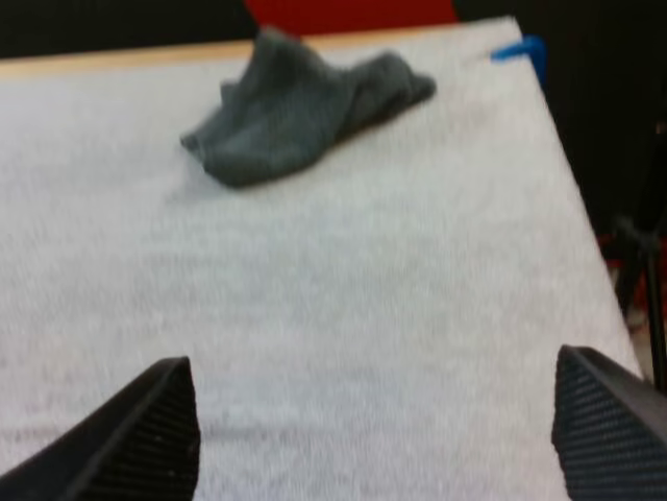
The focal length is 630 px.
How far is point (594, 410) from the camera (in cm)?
9.9
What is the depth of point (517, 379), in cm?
37.4
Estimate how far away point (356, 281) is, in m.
0.44
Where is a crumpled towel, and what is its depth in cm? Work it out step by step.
Position in the image: (299, 110)
Endpoints: (262, 31), (329, 149)
Span in the image = √((329 − 262)² + (149 − 31)²) = 136 px
Physical span ≈ 10.7 cm
Depth = focal length × physical span / span in the image = 630 × 10.7 / 136 = 49.6 cm
